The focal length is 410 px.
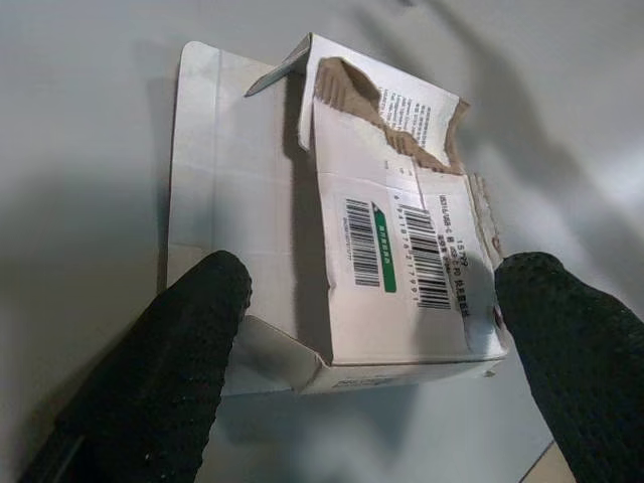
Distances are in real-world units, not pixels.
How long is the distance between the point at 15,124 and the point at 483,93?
0.652 ft

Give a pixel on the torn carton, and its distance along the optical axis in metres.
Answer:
(342,273), 0.100 metres

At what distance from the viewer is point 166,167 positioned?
109 mm

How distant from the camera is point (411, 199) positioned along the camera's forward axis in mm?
125

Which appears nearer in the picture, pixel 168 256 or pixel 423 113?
pixel 168 256

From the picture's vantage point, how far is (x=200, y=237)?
0.333ft

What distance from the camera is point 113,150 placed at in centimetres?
10.6

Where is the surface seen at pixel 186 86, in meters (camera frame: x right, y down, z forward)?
(-0.042, -0.048, 0.120)

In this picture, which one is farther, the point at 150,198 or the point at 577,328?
the point at 150,198

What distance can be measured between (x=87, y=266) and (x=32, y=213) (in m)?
0.017

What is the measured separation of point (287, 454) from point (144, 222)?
6.7cm

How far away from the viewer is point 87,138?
4.10 inches

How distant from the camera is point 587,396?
66 mm

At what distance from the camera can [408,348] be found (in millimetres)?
100

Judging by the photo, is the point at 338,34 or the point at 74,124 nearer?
the point at 74,124

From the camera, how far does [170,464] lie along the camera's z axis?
0.199 ft

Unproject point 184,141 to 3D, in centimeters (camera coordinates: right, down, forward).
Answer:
(-4.0, -2.9, 11.2)

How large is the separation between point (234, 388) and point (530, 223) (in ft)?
0.501
